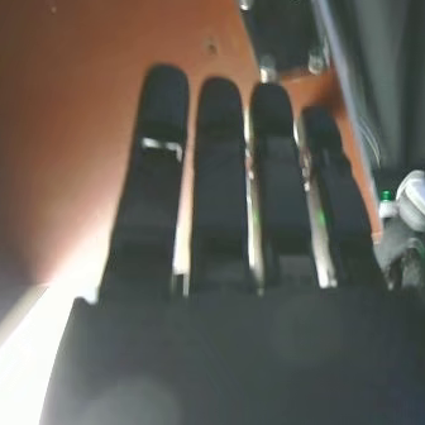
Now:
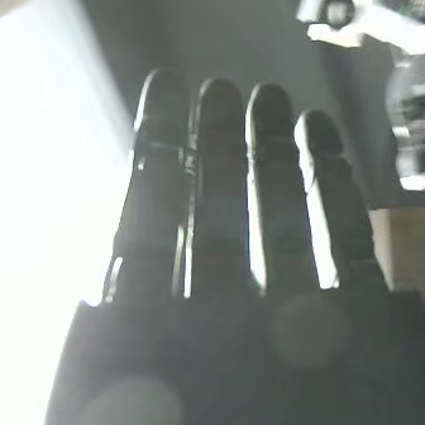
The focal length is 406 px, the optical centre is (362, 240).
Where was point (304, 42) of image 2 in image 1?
hidden
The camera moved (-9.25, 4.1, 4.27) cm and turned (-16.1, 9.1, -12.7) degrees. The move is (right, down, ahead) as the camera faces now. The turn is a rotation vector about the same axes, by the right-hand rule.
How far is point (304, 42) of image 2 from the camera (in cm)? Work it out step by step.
Same point in image 1: hidden, so can't triangulate
Depth ≈ 79.0 cm
